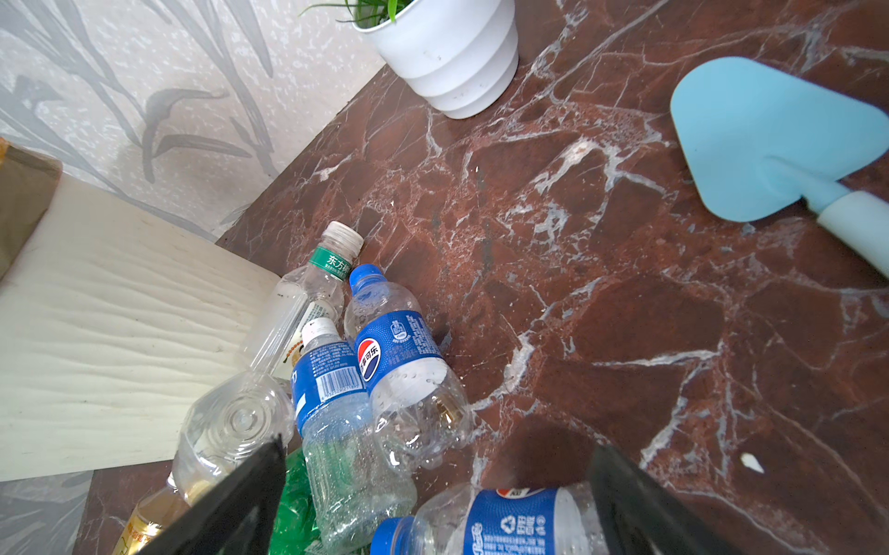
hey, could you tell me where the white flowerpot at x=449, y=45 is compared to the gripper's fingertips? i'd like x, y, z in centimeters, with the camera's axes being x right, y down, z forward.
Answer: (1.4, -22.0, 14.7)
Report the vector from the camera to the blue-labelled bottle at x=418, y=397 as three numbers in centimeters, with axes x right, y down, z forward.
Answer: (-0.8, 6.4, 18.1)
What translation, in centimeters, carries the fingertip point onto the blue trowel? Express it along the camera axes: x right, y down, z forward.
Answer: (18.3, -12.3, 7.2)
